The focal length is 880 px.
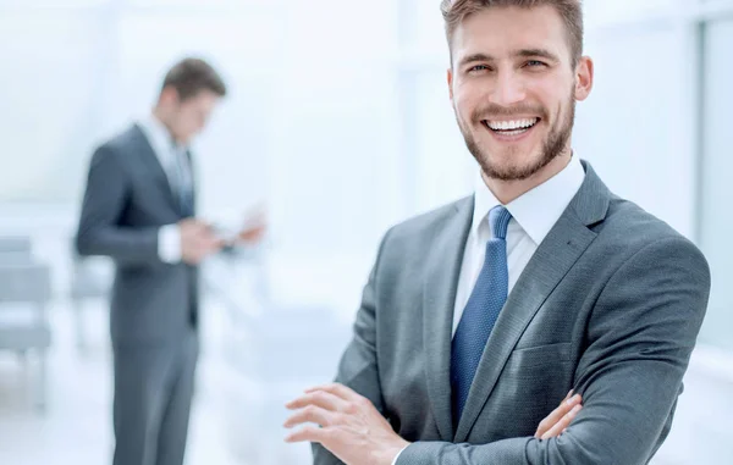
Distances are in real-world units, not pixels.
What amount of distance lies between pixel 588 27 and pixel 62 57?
23.3 ft

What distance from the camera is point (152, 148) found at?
9.86 feet

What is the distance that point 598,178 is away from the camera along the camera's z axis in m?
1.26

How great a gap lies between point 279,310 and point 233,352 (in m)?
0.79

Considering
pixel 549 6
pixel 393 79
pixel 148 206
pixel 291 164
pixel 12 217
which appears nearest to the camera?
pixel 549 6

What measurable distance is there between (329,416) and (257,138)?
7.69 meters

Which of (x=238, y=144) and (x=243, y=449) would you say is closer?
(x=243, y=449)

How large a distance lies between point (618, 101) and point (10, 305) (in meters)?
4.18

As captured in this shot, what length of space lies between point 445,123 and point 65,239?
5830mm

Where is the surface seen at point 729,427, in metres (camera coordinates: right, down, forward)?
(0.83, 0.45, 2.01)

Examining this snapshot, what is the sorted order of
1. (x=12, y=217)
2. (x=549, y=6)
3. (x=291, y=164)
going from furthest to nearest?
(x=12, y=217)
(x=291, y=164)
(x=549, y=6)

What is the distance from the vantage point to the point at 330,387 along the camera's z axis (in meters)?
1.36

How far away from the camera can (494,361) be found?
118 centimetres

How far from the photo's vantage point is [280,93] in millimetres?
5184

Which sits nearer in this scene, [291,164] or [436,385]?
[436,385]

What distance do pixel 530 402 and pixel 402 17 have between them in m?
3.38

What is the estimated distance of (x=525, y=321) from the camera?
1174 millimetres

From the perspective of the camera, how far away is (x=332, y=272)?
4992mm

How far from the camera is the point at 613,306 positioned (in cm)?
112

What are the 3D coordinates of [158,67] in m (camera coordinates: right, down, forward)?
(-2.06, -1.63, 8.69)

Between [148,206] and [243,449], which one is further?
[243,449]

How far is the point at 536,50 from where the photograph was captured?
118cm

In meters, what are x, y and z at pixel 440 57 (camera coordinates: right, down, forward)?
(0.33, -0.78, 3.93)
